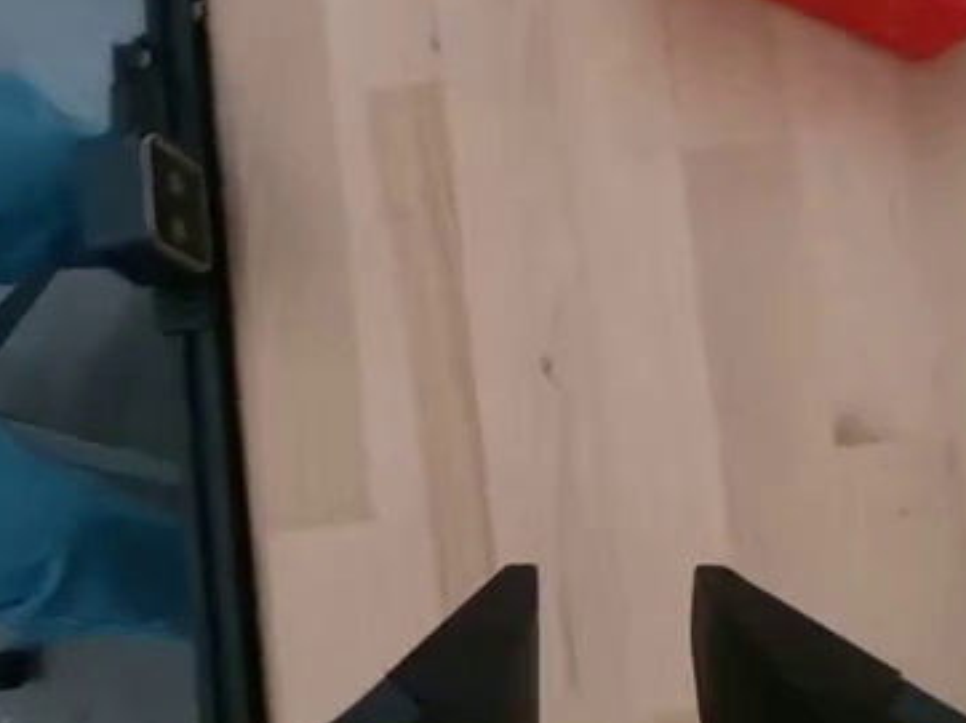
Getting the fingertips onto the red basket seen at <924, 17> requires moving 5.3 in to the right, 3.8 in up and 10.8 in forward.
